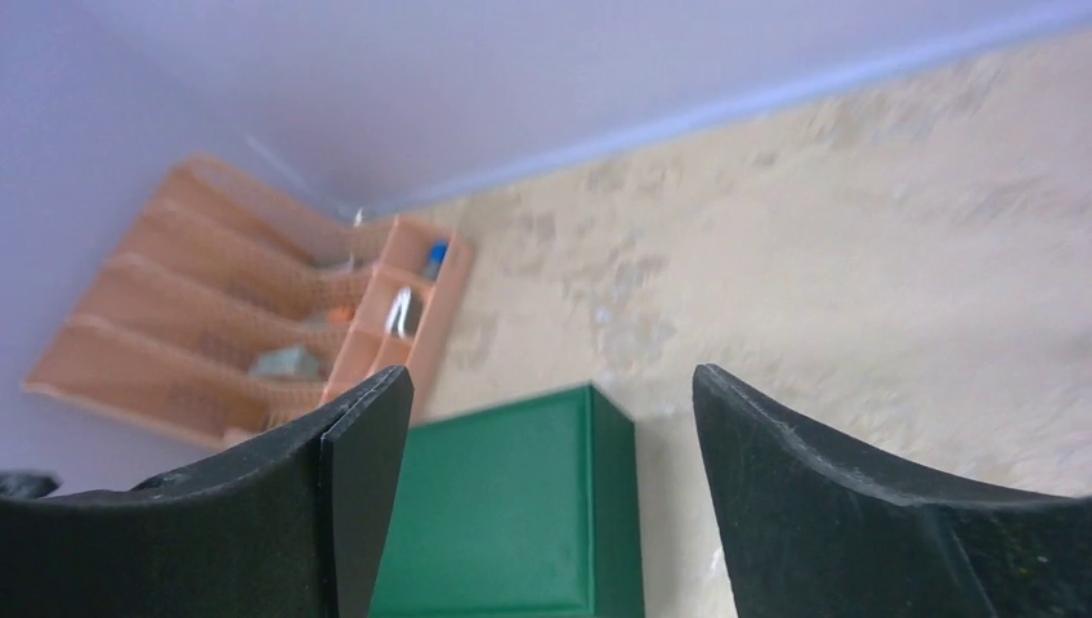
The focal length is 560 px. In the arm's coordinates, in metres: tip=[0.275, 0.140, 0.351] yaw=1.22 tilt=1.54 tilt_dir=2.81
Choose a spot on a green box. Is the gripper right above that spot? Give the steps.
Green box: pixel (513, 537)
Going straight down, the gripper lands at: (805, 591)
Error right in the picture ≈ -0.181 m
Error up in the picture ≈ 0.039 m
Picture right, in the arm's axes = (cos(yaw), sin(yaw)) = (cos(1.22), sin(1.22)) = (0.344, 0.939)
Picture up, in the arm's axes = (-sin(yaw), cos(yaw)) = (-0.939, 0.344)
Move = error right × picture right + error up × picture up = -0.181 × (0.344, 0.939) + 0.039 × (-0.939, 0.344) = (-0.099, -0.157) m
Target = tip + move = (0.275, 0.140) + (-0.099, -0.157) = (0.176, -0.017) m
Length of the move = √((-0.099)² + (-0.157)²) = 0.186 m
Lined up (within 0.02 m)? 0.186 ≥ 0.02, so no
